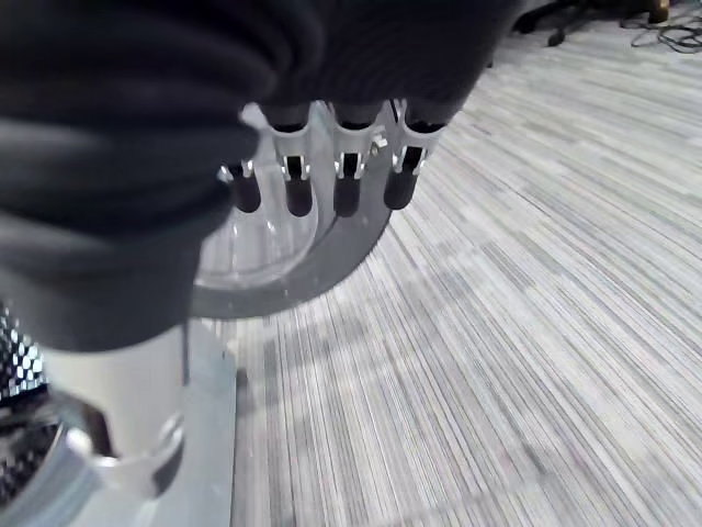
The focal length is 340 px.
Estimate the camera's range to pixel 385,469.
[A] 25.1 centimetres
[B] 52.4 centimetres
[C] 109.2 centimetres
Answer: [B] 52.4 centimetres
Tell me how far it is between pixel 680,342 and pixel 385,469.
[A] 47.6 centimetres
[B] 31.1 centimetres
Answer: [A] 47.6 centimetres
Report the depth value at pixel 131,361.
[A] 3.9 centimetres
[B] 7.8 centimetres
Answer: [B] 7.8 centimetres
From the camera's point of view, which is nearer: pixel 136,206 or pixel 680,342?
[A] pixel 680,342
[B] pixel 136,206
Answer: [B] pixel 136,206
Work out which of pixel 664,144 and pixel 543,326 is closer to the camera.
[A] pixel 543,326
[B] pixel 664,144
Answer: [A] pixel 543,326
